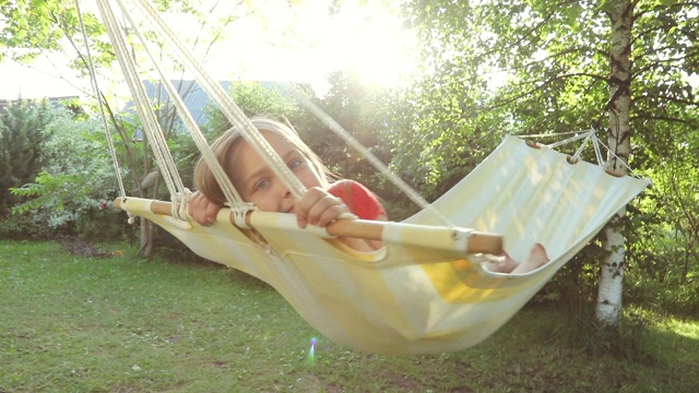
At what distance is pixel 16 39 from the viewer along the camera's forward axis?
19.1 feet

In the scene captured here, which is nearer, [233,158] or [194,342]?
[233,158]

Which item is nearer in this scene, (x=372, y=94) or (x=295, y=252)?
(x=295, y=252)

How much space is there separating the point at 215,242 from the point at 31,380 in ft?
7.37

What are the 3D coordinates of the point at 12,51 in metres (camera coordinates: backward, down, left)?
(-6.10, -1.52, 3.55)

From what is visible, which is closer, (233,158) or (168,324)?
(233,158)

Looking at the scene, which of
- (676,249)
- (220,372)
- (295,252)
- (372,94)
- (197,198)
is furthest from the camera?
(676,249)

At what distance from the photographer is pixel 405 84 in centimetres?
352

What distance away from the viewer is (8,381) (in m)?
2.97

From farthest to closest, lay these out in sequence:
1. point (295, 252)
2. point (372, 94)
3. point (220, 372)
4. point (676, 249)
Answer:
1. point (676, 249)
2. point (372, 94)
3. point (220, 372)
4. point (295, 252)

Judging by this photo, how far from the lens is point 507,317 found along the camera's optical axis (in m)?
1.15

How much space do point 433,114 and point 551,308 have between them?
6.45 feet

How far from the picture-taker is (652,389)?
2959mm

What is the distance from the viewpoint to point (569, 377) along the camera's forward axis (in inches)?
124

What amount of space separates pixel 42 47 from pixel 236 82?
2070 millimetres

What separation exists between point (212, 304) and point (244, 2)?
3.12 metres

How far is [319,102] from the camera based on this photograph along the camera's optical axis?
654cm

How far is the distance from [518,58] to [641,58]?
75 centimetres

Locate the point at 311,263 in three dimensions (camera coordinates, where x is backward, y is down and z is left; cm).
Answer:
(-106, 12, 7)

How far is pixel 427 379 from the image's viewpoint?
314cm

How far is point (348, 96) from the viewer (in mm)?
6473

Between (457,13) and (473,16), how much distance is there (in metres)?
0.38

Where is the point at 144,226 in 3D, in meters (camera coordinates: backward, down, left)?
(-6.86, 0.36, 2.42)
